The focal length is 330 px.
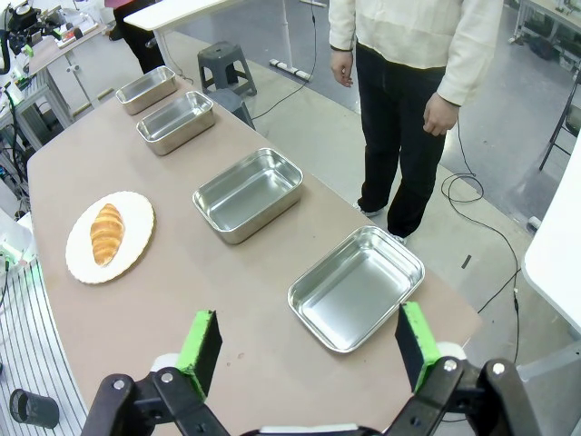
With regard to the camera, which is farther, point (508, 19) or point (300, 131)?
point (508, 19)

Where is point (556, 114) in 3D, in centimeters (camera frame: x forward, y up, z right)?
(195.2, 90.7, 218.7)

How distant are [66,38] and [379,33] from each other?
2.114m

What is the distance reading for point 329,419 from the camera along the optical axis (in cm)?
39.3

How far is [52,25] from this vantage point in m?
1.996

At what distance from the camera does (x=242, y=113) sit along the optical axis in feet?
5.411

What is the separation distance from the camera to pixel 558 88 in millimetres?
2173

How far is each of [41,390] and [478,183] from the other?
2134 millimetres

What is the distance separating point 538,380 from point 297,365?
1347mm

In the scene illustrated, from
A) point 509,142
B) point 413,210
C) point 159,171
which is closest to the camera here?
point 159,171

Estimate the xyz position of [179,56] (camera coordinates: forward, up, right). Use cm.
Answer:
(311.3, 183.6, -121.9)

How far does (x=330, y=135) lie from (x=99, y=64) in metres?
3.310

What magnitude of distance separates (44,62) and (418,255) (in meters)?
2.514

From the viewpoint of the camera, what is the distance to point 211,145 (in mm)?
736

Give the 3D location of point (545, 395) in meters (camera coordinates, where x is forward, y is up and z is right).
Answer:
(0.991, -0.760, 1.133)

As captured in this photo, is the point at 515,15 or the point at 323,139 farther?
the point at 515,15

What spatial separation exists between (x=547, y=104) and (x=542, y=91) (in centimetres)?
22.9

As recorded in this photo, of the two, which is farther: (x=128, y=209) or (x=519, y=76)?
(x=519, y=76)

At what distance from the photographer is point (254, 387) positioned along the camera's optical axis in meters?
0.431

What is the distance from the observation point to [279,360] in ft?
1.480

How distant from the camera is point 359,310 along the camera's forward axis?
482mm

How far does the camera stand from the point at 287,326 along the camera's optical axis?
1.571ft

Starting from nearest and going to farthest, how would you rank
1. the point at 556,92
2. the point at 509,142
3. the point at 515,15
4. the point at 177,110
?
the point at 177,110 → the point at 509,142 → the point at 556,92 → the point at 515,15
